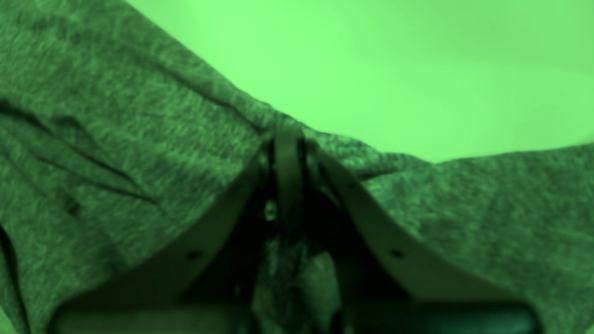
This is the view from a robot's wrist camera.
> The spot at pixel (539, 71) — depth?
approx. 0.123 m
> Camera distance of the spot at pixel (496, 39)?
approx. 0.125 m
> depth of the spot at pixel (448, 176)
approx. 0.112 m
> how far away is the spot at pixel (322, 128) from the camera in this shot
approx. 0.131 m
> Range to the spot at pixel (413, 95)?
approx. 0.128 m
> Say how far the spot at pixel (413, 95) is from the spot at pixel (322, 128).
approx. 0.048 m
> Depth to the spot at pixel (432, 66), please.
approx. 0.127 m
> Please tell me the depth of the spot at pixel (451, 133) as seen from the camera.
approx. 0.125 m
